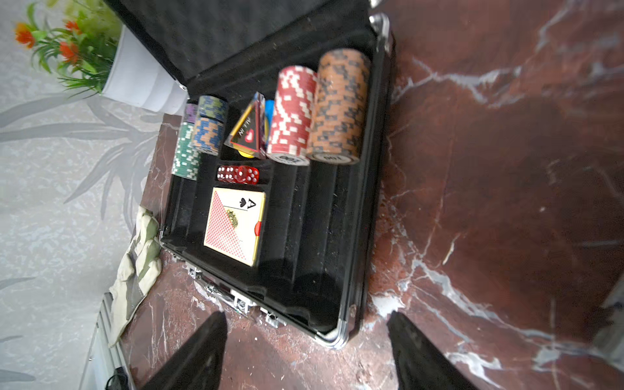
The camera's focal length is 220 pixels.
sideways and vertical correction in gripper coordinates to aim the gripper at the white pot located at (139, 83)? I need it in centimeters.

left by 24.6 cm, up by 8.3 cm

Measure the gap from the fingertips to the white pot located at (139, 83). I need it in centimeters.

approximately 39.2 cm

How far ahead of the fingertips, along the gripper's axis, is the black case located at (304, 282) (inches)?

approximately 2.6 in

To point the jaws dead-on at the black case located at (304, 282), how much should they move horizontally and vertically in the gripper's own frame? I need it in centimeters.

left by 0.2 cm, down by 4.9 cm

